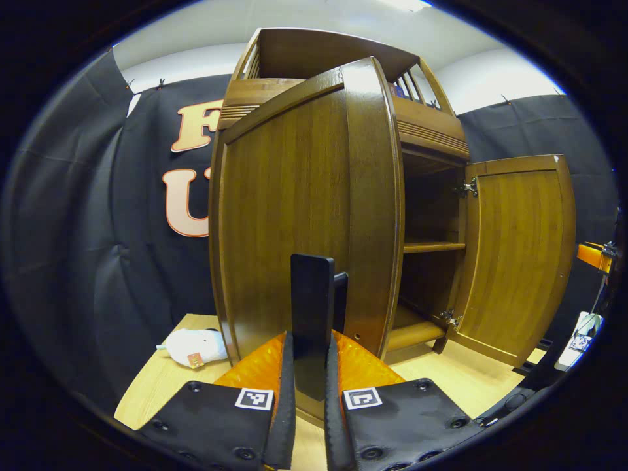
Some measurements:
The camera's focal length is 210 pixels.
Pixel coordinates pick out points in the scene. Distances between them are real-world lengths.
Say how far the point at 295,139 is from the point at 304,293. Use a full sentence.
As the crow flies, the point at 295,139 to the point at 304,293 is 17.2 centimetres.
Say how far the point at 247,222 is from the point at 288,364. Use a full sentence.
As the crow flies, the point at 247,222 to the point at 288,364 is 20.7 centimetres.
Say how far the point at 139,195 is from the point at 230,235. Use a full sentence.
As the crow flies, the point at 139,195 to the point at 230,235 is 78.6 centimetres.
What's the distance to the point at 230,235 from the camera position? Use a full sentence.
The z-distance from the camera to the point at 230,235 is 29.3 centimetres.
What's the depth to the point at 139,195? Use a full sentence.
From the viewpoint of this photo, the point at 139,195 is 67.7 centimetres away.
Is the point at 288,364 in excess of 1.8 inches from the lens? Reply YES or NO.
YES
